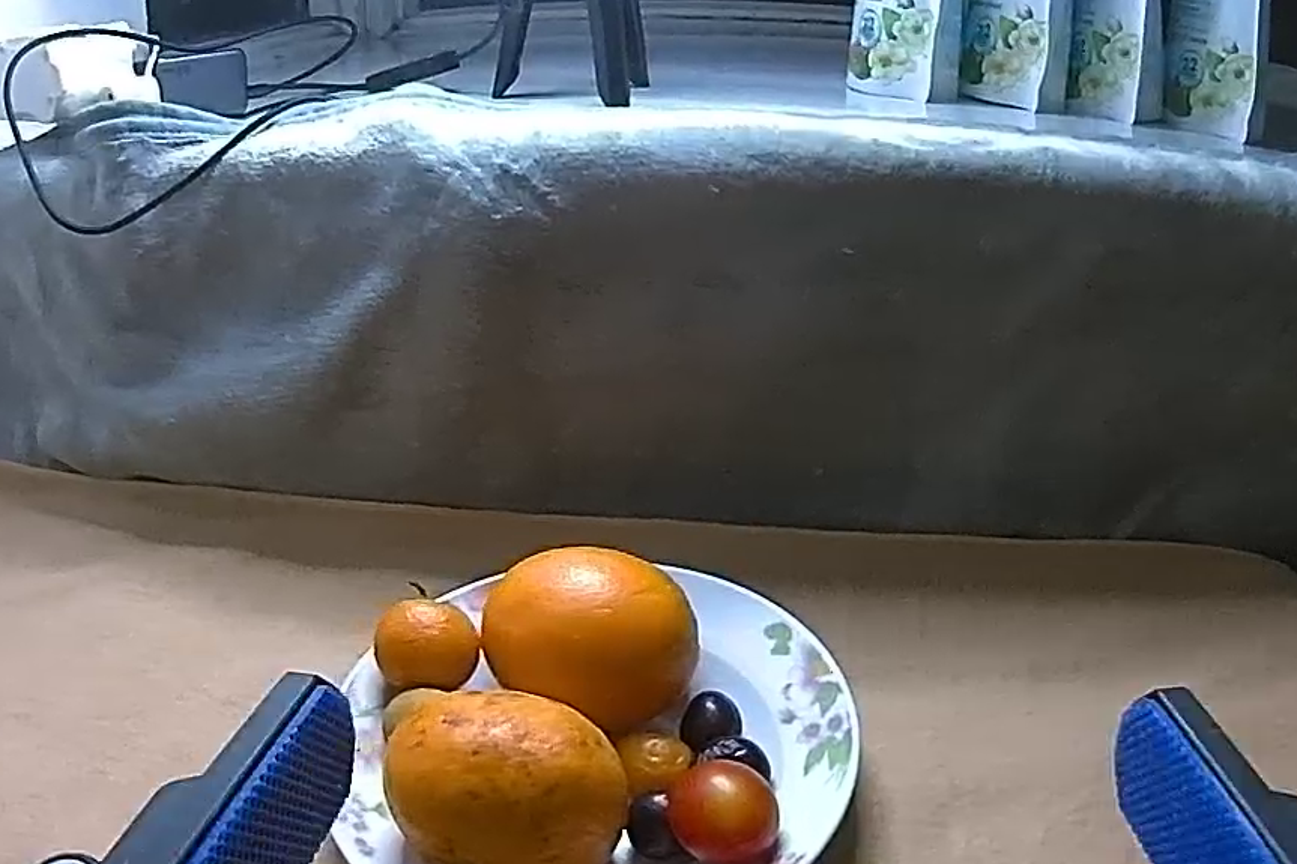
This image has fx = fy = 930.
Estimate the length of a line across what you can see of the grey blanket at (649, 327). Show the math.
Actual size: about 17.7 cm
Opposite edges: (634, 516), (668, 109)
Apparent size = sqrt((668 - 634)^2 + (516 - 109)^2) = 408 px
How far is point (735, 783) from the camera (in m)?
0.255
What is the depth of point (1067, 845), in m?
0.274
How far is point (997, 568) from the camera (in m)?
0.391
